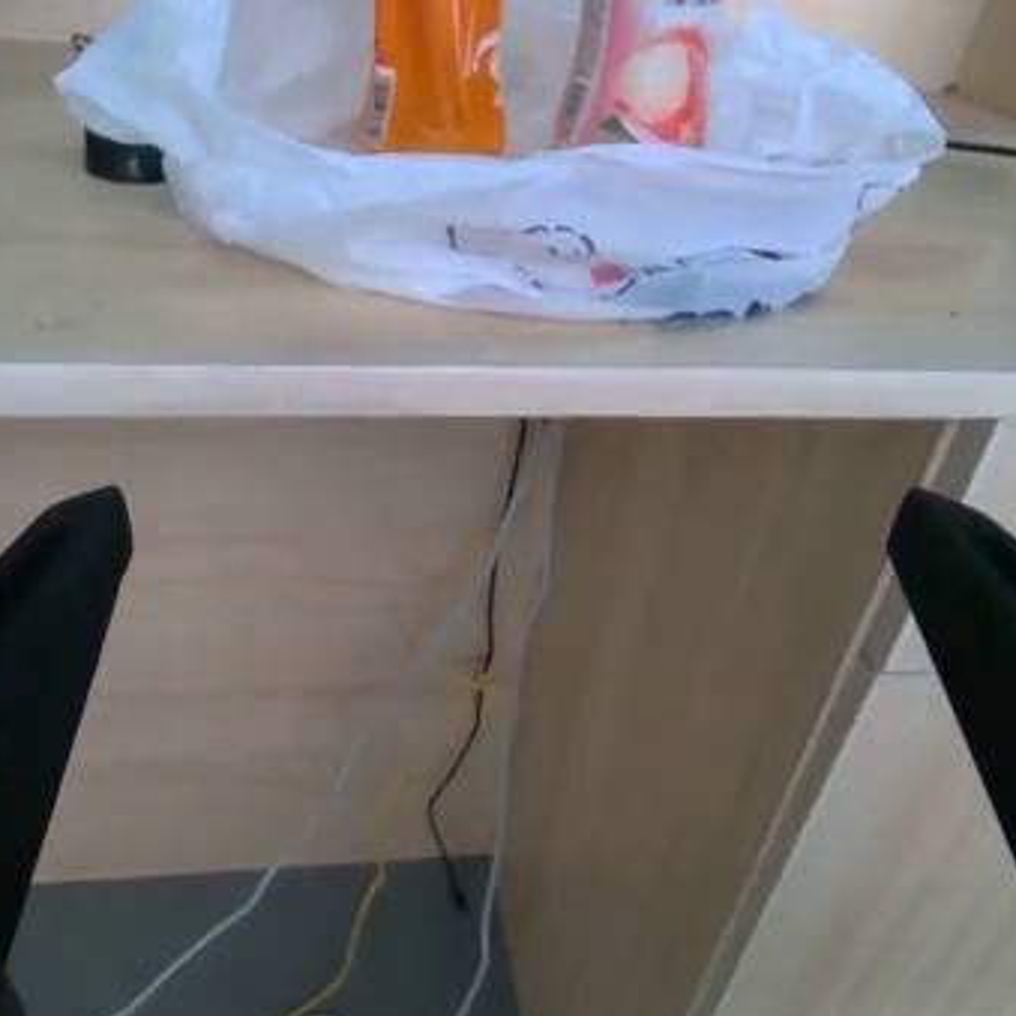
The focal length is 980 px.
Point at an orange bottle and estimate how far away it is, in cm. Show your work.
Pixel: (436, 109)
Edge pixels: (370, 77), (499, 77)
Size in pixels = 499 - 370 = 129 px
True size ~ 5.6 cm
Distance = focal length * true size / size in pixels = 980 * 5.6 / 129 = 42.5 cm
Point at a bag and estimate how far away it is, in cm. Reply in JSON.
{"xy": [636, 229], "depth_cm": 34.1}
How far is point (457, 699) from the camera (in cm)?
107.2
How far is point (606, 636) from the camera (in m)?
0.764
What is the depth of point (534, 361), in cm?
33.4
